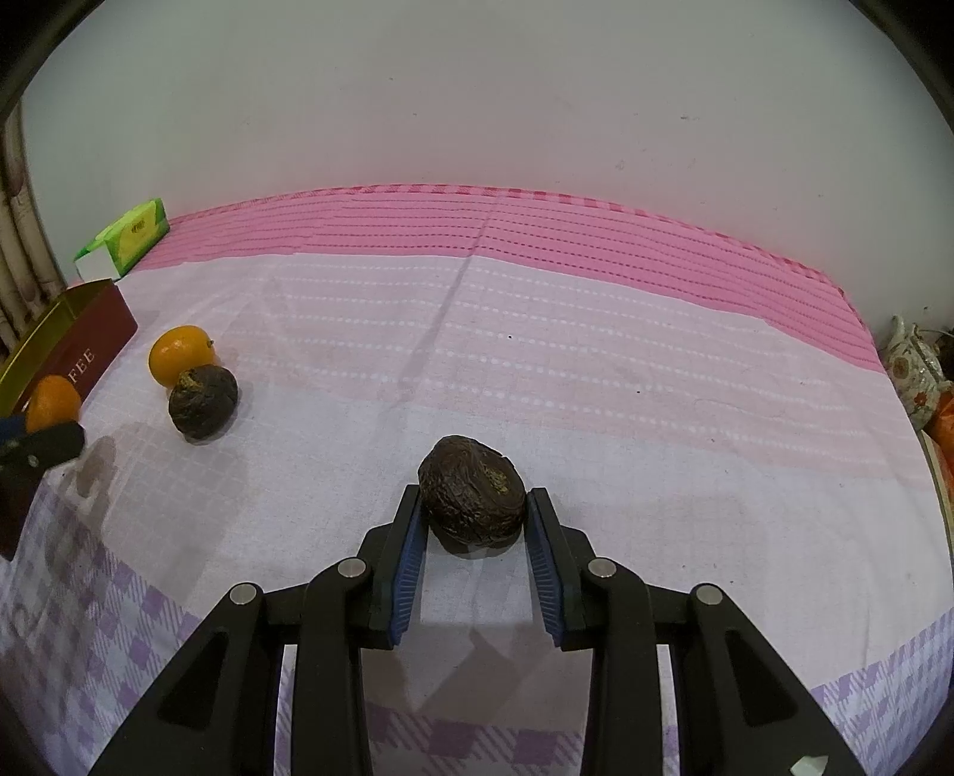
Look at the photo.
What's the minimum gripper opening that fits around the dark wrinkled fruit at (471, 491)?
Approximately 1.5 inches.
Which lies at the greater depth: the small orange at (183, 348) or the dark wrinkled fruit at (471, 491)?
The small orange.
